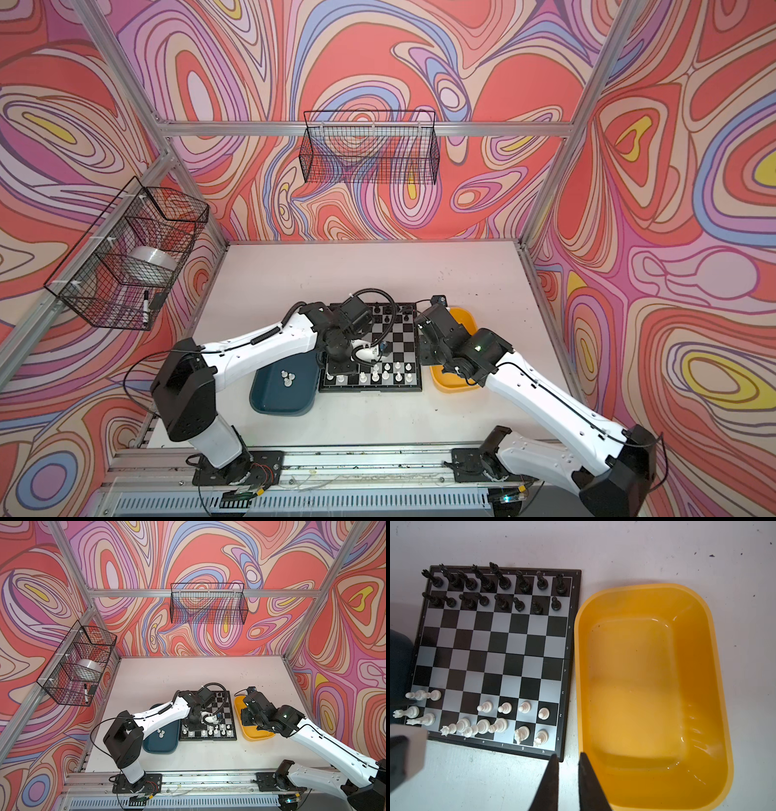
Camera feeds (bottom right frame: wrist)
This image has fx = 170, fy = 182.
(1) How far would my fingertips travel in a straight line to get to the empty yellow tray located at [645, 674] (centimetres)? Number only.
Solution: 21
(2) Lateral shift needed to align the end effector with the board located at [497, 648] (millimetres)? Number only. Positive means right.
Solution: -109
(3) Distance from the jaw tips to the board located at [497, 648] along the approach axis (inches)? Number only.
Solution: 8
